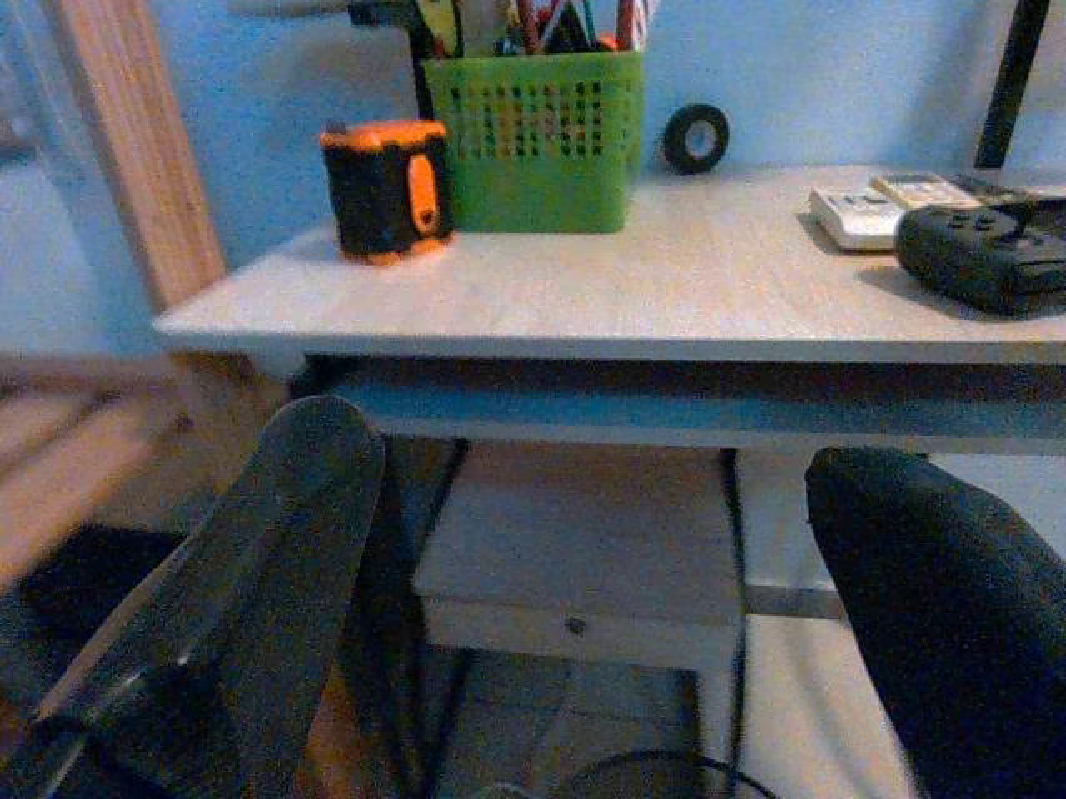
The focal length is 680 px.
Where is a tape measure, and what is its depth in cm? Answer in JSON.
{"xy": [387, 187], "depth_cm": 43.2}
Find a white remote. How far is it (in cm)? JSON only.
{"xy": [858, 215], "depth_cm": 42.7}
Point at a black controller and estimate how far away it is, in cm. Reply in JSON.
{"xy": [983, 250], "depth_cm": 31.7}
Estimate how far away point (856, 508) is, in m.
0.089
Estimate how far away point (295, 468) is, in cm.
7.6
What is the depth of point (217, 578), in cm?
6.2
